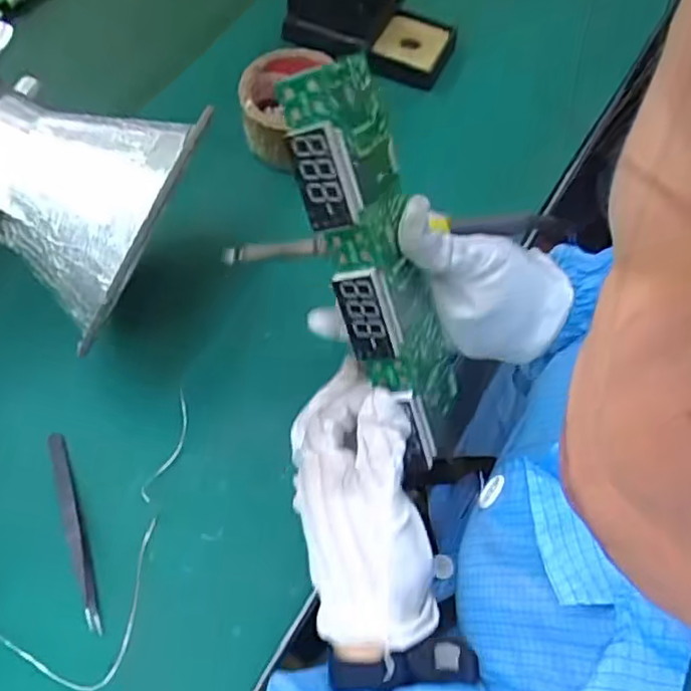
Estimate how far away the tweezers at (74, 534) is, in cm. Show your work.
Edges: (52, 434), (99, 635)
Physical size across the view: about 12.7 cm
Size in the image = sqrt((99 - 52)^2 + (635 - 434)^2) = 206 px
Focal length: about 670 px
Distance from the camera = focal length * physical size / size in the image = 670 * 12.7 / 206 = 41.3 cm
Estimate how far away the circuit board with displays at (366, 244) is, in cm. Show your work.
Edges: (315, 70), (430, 467)
Physical size across the view: about 21.2 cm
Size in the image = sqrt((430 - 315)^2 + (467 - 70)^2) = 413 px
Distance from the camera = focal length * physical size / size in the image = 670 * 21.2 / 413 = 34.4 cm
